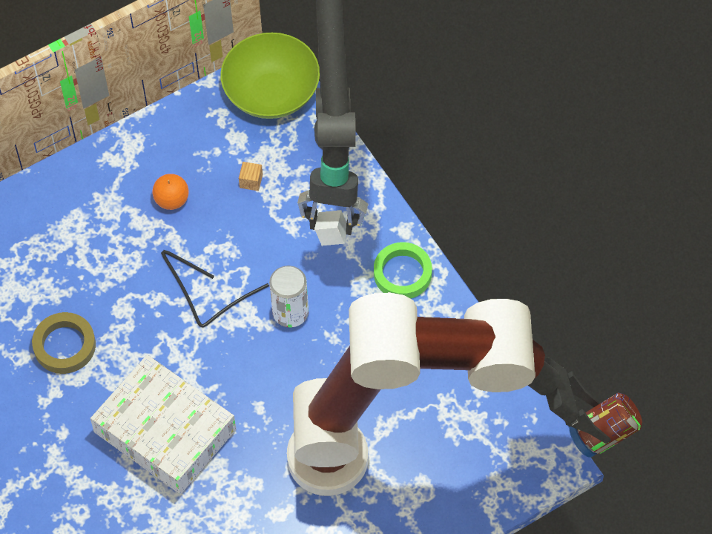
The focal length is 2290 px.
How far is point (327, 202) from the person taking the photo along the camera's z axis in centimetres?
395.9

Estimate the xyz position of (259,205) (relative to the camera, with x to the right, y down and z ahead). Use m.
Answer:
(-0.181, -0.114, 4.262)

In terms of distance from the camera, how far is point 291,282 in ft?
13.27

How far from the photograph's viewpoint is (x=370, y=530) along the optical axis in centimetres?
395.2

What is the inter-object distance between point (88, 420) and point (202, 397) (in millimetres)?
217

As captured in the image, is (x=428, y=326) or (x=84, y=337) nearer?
(x=428, y=326)

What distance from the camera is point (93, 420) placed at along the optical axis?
399.2 cm

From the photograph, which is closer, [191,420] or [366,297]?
[366,297]

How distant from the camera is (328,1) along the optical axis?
3.87m

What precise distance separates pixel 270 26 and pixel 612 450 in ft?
4.41

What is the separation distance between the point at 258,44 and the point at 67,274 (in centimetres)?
58.9

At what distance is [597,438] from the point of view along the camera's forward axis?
387.7 centimetres

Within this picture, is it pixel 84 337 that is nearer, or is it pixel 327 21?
pixel 327 21

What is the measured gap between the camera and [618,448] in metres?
4.94

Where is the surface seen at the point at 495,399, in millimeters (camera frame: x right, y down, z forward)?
(247, 236, 4066)

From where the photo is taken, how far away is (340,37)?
3861mm

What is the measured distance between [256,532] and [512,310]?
2.060 ft
